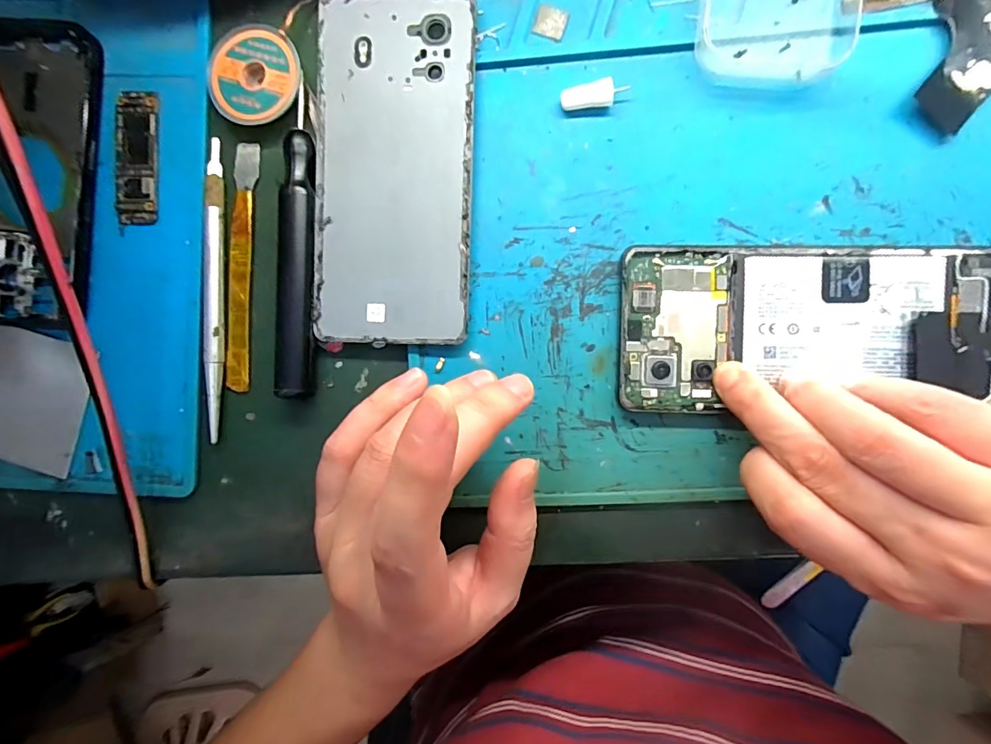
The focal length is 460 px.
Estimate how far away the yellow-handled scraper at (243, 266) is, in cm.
22.3
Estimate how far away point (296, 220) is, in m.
0.209
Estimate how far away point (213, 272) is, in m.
0.218
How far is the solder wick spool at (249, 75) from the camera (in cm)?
21.4
